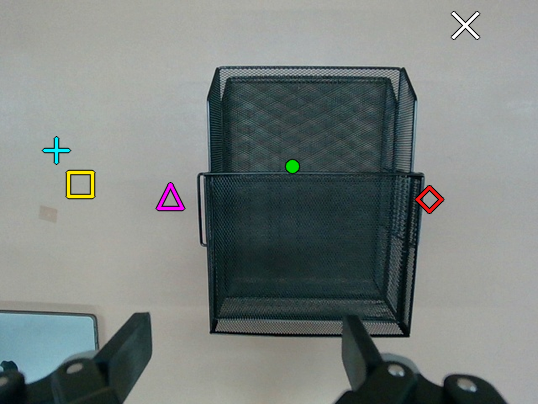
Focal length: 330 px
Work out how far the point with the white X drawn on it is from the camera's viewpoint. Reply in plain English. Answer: The camera sees the point with the white X drawn on it at a depth of 47.5 cm.
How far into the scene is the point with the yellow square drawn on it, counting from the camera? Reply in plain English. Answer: From the viewpoint of this photo, the point with the yellow square drawn on it is 52.8 cm away.
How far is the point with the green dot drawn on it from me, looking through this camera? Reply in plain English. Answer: In camera coordinates, the point with the green dot drawn on it has a depth of 51.4 cm.
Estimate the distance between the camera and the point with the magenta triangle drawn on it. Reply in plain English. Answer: The depth of the point with the magenta triangle drawn on it is 52.8 cm.
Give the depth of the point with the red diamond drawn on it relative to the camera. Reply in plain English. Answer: The point with the red diamond drawn on it sits 51.9 cm from the camera.
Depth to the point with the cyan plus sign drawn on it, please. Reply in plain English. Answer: The point with the cyan plus sign drawn on it is at a depth of 52.0 cm.
